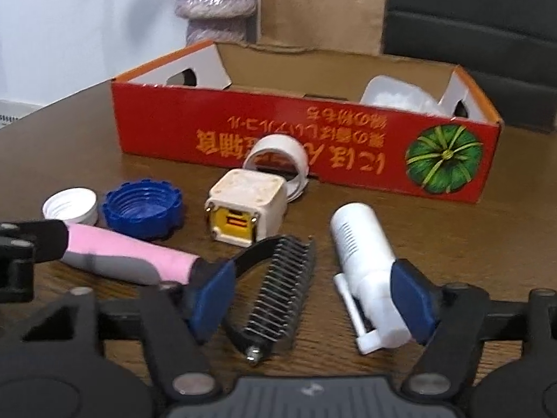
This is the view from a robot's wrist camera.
1. Need to know the nearer one: the cream cube charger at (x=245, y=209) or the pink-handled grooming comb at (x=104, y=253).
pink-handled grooming comb
2. Would a 0.02 meters slot accommodate the cream cube charger at (x=245, y=209) widthwise?
no
